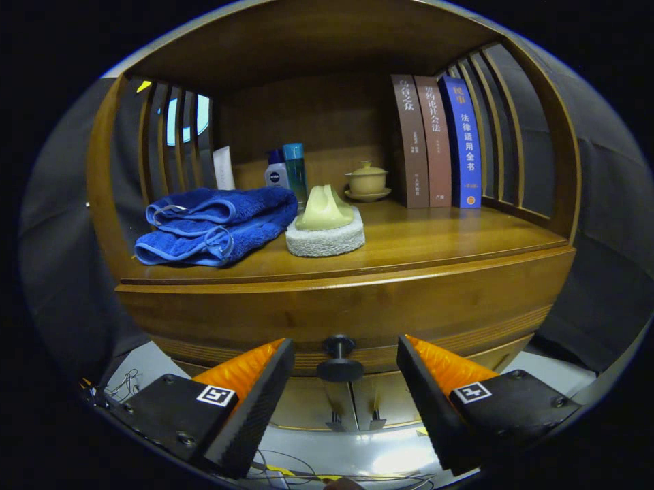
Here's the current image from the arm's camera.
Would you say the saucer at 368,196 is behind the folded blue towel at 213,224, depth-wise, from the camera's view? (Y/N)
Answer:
Y
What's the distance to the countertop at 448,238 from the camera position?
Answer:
~19.0 cm
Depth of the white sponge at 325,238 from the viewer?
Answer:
~18.2 cm
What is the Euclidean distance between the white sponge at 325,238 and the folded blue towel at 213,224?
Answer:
~12.2 cm
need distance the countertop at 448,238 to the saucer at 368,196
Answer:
~21.6 cm
